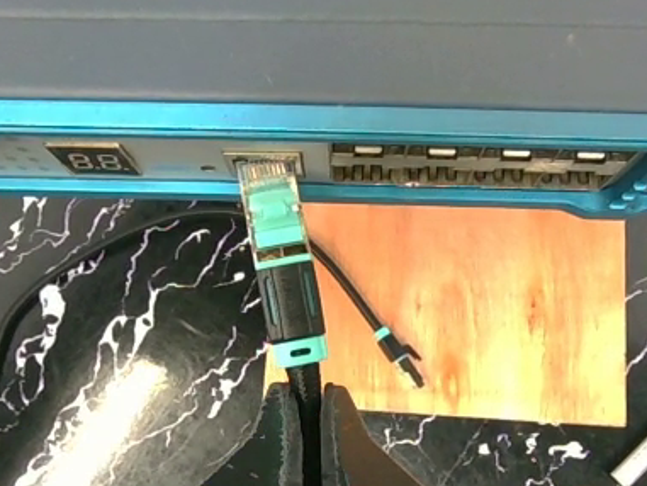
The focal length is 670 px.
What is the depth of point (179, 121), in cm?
11.3
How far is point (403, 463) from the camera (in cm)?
41.2
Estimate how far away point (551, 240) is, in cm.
42.1
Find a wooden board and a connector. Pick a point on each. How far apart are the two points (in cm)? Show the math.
Wooden board: pixel (505, 298), depth ≈ 41.6 cm
Connector: pixel (391, 345), depth ≈ 40.6 cm
Gap across the image ≈ 7.8 cm
Depth gap = 41.6 - 40.6 = 1.0 cm
Straight-line distance = √(gap across the image² + depth gap²) = √(7.8² + 1.0²) = 7.9 cm
